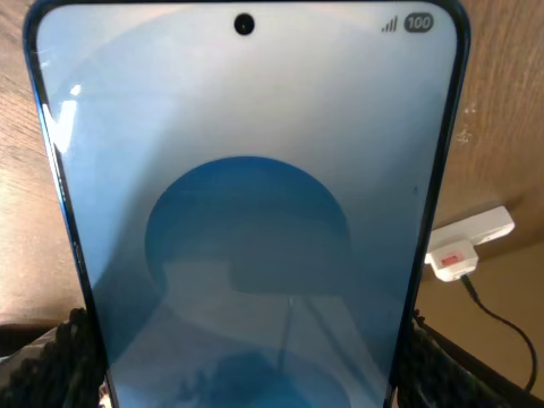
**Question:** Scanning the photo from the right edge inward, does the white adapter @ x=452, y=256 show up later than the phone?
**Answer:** no

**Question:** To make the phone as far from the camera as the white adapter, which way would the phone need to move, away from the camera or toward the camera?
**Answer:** away from the camera

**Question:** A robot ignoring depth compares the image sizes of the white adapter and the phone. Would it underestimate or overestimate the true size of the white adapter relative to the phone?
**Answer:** underestimate

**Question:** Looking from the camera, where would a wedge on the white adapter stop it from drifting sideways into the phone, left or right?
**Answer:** left

